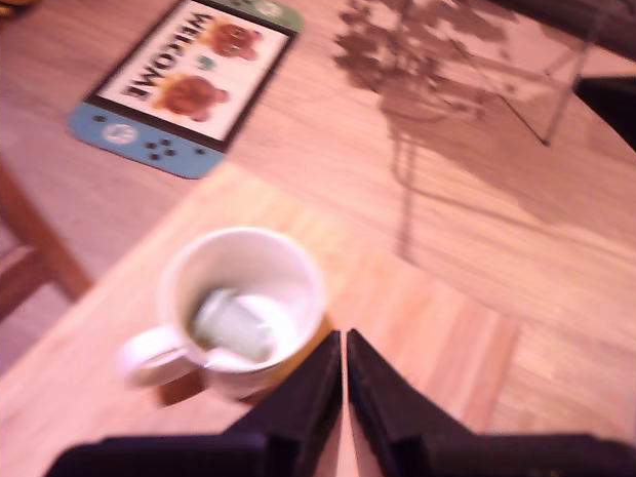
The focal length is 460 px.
> Of point (172, 26) and point (189, 210), is the latter farther from the camera? Write 1 for yes and 0 for no.
0
> Less than 200 centimetres between the lens and point (109, 175)? Write 1 for yes and 0 for no.
1
> At what distance from the camera does point (354, 104) appear? [centimetres] Round it. Don't use digits.
one hundred fifty-two centimetres
> For point (465, 40) and point (34, 414), which is farther from the camera?
point (465, 40)
